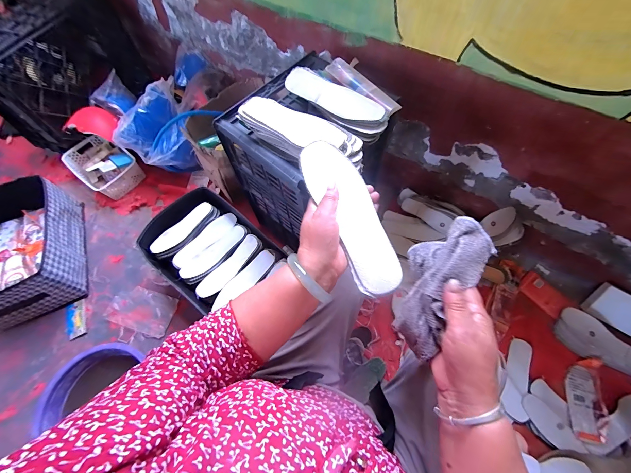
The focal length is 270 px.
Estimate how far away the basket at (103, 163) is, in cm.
112.5
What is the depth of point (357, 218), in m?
0.342
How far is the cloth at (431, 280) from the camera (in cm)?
32.0
